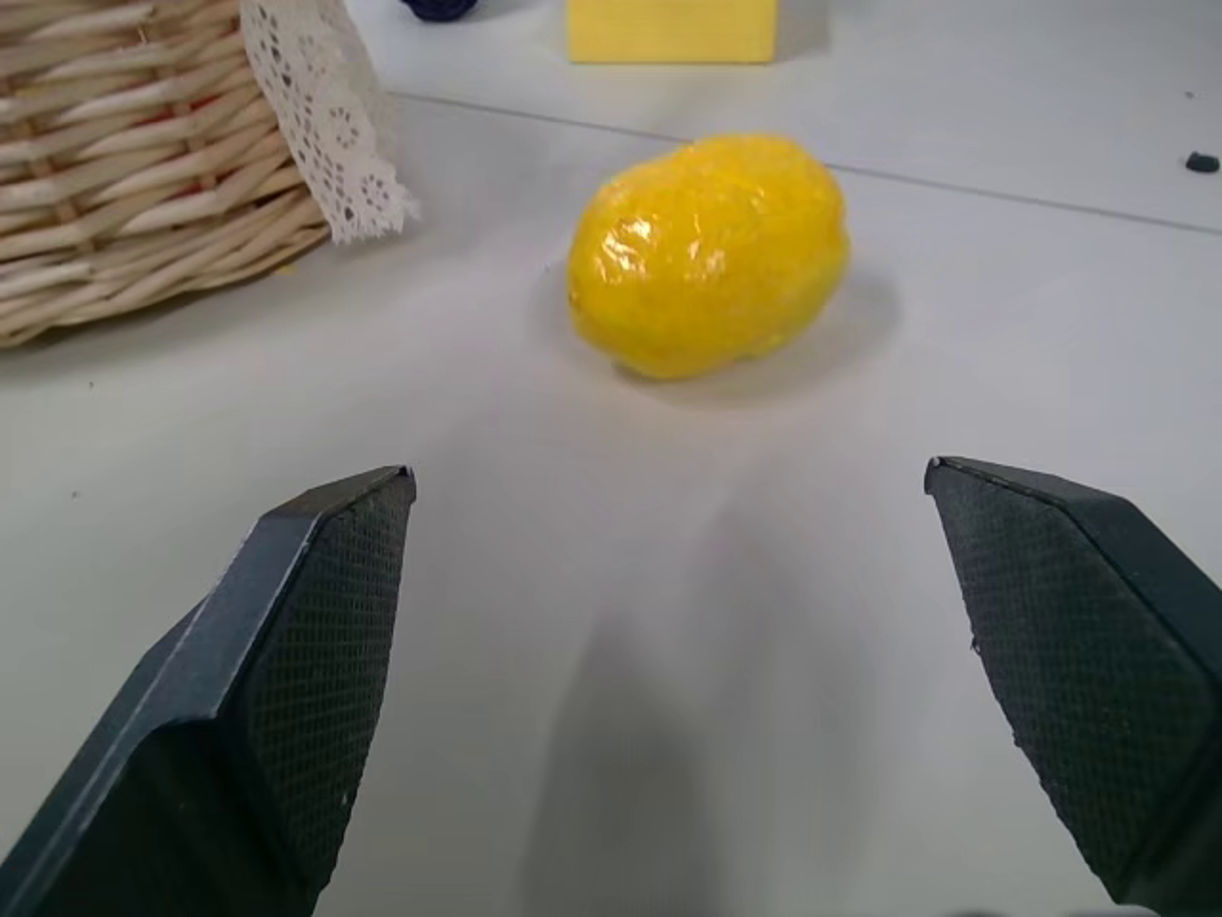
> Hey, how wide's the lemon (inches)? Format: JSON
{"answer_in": 2.7}
